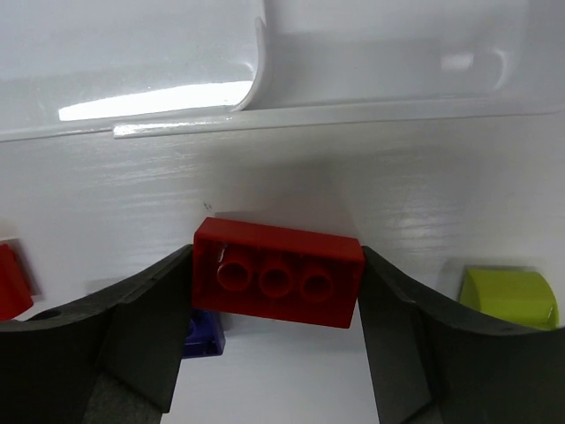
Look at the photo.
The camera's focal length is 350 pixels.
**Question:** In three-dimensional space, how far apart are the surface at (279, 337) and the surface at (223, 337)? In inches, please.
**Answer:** 1.0 in

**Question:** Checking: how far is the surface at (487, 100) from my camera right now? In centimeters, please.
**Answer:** 12.7 cm

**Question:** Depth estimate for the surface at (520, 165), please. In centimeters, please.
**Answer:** 13.6 cm

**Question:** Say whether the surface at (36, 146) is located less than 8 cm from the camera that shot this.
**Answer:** no

